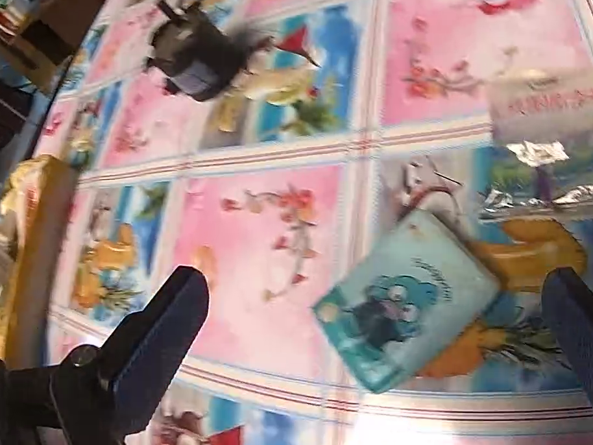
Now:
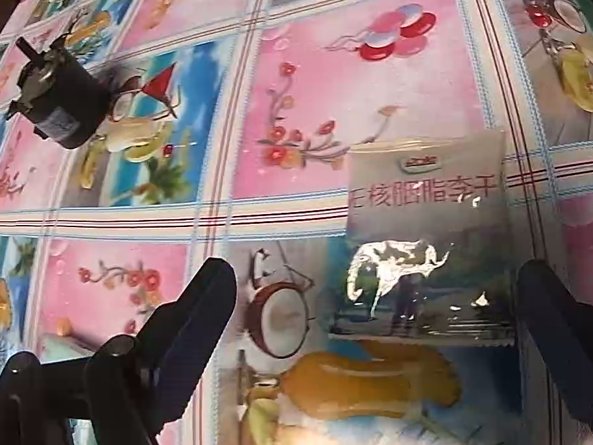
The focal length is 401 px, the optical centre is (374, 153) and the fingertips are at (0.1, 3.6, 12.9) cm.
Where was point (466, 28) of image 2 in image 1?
out of view
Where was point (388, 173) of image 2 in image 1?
[521, 91]
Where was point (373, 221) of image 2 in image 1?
[512, 128]
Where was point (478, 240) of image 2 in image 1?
out of view
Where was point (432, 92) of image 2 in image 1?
[545, 36]
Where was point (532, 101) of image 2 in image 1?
out of view
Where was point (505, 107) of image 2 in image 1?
out of view
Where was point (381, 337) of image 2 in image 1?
[524, 217]
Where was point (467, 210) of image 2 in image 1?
[584, 116]
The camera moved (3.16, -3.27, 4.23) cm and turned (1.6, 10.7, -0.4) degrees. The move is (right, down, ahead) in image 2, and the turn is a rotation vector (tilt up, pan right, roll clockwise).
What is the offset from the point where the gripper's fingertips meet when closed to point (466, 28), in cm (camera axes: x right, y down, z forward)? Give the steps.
Same point in image 1: out of view, so can't triangulate
Depth ≈ 19.3 cm
Right of the camera ≈ 4.7 cm
Down from the camera ≈ -6.4 cm
Offset = (right, down, depth) − fingertips = (4.7, -6.4, 19.3) − (0.1, 3.6, 12.9) = (4.6, -10.0, 6.4) cm
Between the fingers? no
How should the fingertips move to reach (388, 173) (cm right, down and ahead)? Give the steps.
Same point in image 1: (521, 91)
Lens distortion: small
Corrected for the turn = (521, 91) rotated by (-1.6, -10.7, 0.4) degrees = (441, 106)
Shift in y = 106 − 173 = -67 px
Pixels from centre = 106 − 153 = -47 px
Depth = (focal length × move down − pixels from centre × move ahead) / shift = (401 × (-3.27) − (-47) × 4.23) / (-67) = (-1311.27 − (-198.81)) / (-67) = -1112.46 / (-67) = 16.6 cm
Right of the camera = (x − centre x) × depth / focal length = (388 − 374) × 16.6 / 401 = 0.6 cm
Down from the camera = (y − centre y) × depth / focal length = (173 − 153) × 16.6 / 401 = 0.8 cm
Offset = (right, down, depth) − fingertips = (0.6, 0.8, 16.6) − (0.1, 3.6, 12.9) = (0.5, -2.8, 3.7) cm
Between the fingers? no
